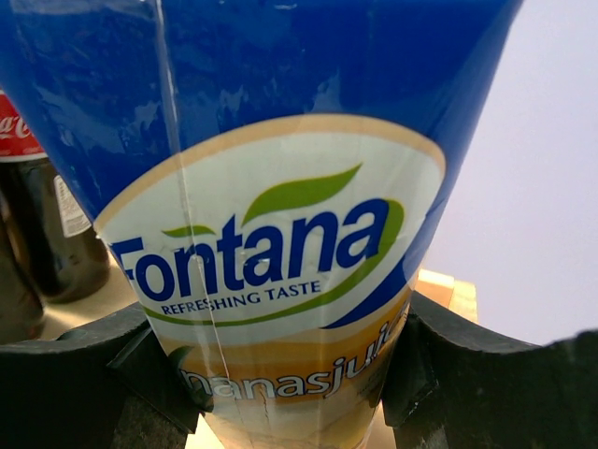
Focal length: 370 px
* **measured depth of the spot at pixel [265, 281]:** 6.5 cm
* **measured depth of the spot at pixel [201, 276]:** 6.6 cm
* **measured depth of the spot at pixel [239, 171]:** 5.5 cm
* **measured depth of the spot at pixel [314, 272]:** 6.5 cm
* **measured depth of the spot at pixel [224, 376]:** 8.4 cm
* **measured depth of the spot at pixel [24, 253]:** 25.7 cm
